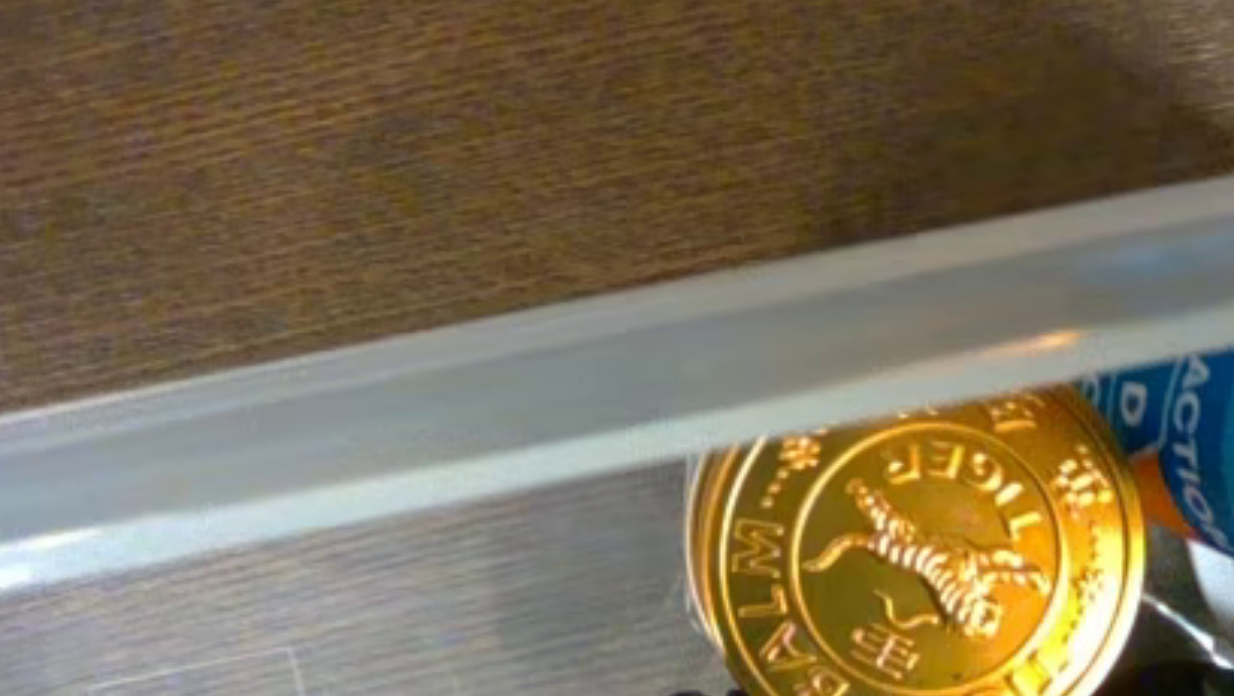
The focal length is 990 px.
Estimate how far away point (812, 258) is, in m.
0.136
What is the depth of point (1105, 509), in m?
0.091
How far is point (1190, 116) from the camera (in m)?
0.135
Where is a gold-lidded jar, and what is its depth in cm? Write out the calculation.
Pixel: (914, 543)
Edges: (708, 631), (1142, 554)
Size in pixels = √((1142 - 708)² + (631 - 554)²) = 441 px
Actual size ≈ 4.1 cm
Depth = focal length × actual size / size in pixels = 990 × 4.1 / 441 = 9.2 cm
